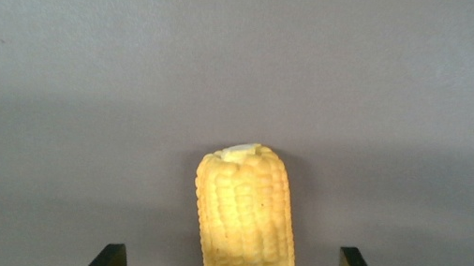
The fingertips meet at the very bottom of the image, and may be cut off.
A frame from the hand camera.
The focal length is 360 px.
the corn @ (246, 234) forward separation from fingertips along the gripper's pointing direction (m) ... 0.015
